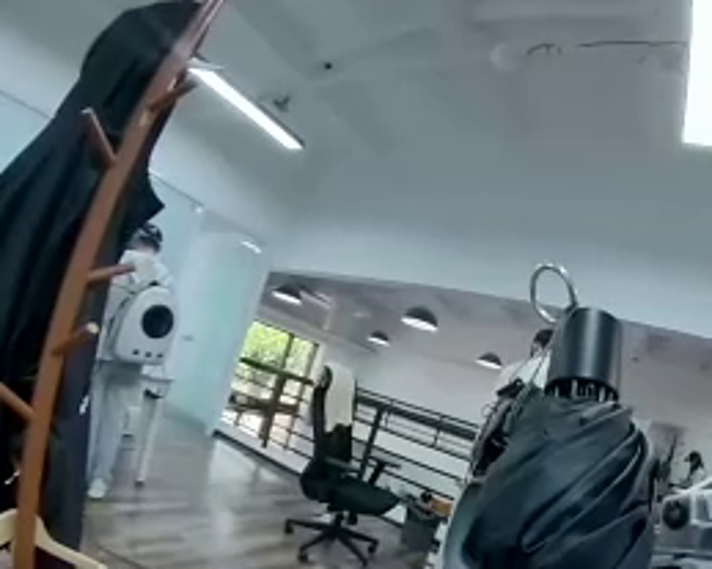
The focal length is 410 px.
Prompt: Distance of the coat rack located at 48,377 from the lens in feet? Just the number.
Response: 1.9

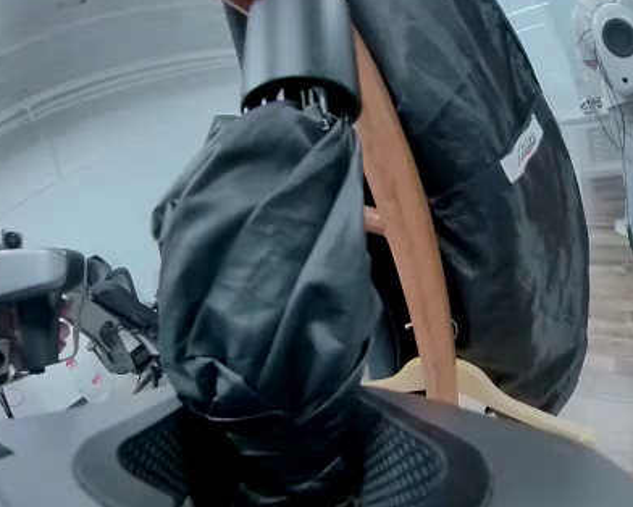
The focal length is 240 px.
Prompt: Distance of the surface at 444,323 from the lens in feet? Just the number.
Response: 0.6

